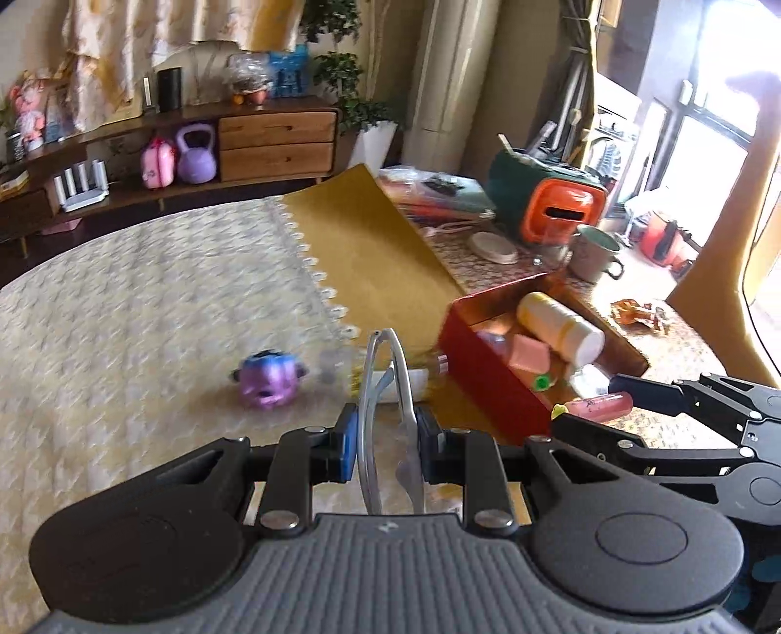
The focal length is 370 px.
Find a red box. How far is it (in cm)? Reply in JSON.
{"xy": [488, 385], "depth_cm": 31.8}
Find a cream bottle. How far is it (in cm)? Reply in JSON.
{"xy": [556, 326], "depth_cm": 35.9}
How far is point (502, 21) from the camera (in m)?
1.25
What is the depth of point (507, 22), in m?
1.23
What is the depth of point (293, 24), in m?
1.12
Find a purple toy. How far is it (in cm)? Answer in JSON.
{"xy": [268, 385], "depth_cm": 27.5}
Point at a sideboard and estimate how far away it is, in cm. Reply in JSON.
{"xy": [273, 141], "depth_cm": 135.6}
